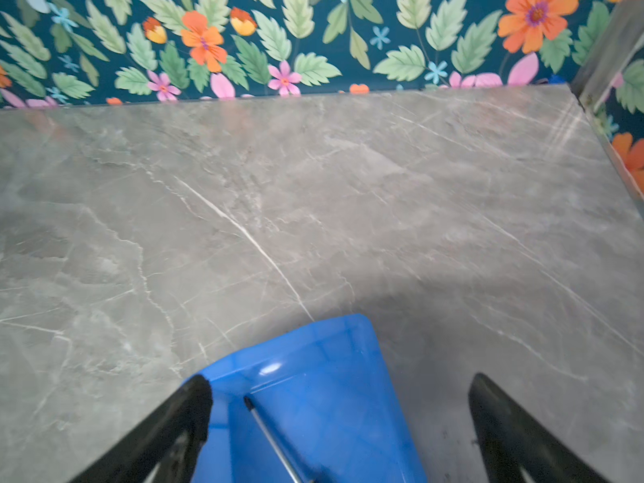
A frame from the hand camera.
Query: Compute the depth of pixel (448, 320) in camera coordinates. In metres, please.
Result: Pixel (448, 320) has a depth from the camera of 0.230 m.
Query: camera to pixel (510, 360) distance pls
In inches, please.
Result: Seen from the camera, pixel (510, 360) lies at a depth of 8.1 in.
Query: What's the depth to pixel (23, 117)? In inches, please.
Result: Measured from the camera, pixel (23, 117) is 21.8 in away.
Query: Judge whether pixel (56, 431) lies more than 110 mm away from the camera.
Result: yes
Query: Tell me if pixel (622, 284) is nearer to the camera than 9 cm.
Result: no
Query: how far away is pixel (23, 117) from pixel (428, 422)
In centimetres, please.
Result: Measured point to point, pixel (428, 422) and pixel (23, 117) are 82.6 cm apart.
